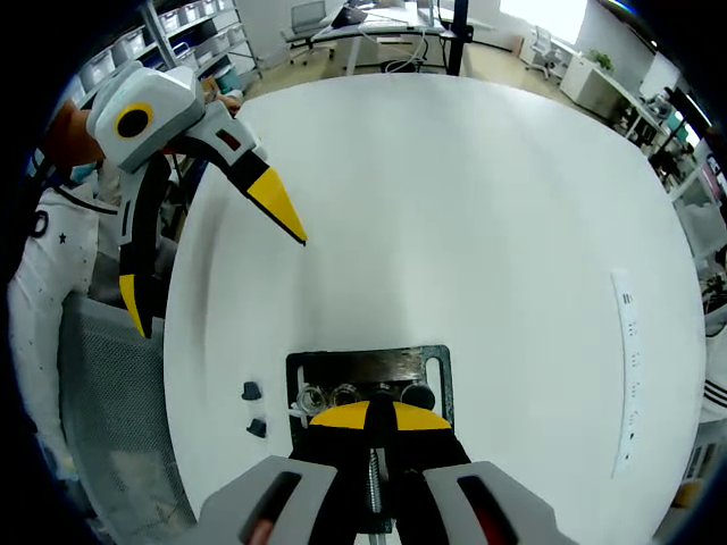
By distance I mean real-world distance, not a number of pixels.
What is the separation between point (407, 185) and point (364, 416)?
23.0 cm

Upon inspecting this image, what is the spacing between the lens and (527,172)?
247 millimetres

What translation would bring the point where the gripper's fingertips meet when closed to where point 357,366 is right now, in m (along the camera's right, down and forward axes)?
(-0.015, -0.012, 0.024)

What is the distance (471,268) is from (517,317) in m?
0.064

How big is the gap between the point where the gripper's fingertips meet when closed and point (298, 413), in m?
0.064

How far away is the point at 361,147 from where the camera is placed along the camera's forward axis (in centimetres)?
26.7

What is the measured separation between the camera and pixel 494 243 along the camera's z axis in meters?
0.219

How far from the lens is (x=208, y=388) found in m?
0.190

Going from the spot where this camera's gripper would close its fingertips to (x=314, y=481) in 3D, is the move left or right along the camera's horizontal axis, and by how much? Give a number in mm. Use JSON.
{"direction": "left", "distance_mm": 19}

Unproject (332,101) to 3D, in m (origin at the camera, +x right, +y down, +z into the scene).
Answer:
(-0.070, -0.313, 0.311)

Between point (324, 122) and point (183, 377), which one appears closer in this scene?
point (183, 377)

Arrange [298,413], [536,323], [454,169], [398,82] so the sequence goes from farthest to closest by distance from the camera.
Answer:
[398,82] > [454,169] > [536,323] > [298,413]

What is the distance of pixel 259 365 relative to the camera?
7.72 inches

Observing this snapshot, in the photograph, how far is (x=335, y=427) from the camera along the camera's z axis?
0.076m

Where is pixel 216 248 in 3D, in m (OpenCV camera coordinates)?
(-0.184, -0.047, 0.236)

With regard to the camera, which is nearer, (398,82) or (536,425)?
(536,425)

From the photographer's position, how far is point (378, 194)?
9.51 inches

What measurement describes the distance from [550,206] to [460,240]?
0.149m

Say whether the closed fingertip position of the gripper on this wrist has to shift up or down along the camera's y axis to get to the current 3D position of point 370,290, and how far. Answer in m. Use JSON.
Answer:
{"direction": "up", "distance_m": 0.060}

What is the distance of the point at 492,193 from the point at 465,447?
264 mm

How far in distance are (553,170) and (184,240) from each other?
528mm

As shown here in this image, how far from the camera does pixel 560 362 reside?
179mm

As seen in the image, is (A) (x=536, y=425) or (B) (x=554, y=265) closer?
(A) (x=536, y=425)

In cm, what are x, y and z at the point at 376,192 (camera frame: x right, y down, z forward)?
(0.3, -10.2, 24.3)

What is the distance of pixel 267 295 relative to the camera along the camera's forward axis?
0.705 ft

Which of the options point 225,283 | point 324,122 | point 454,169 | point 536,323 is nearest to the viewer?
point 536,323

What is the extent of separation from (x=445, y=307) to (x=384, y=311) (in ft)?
0.176
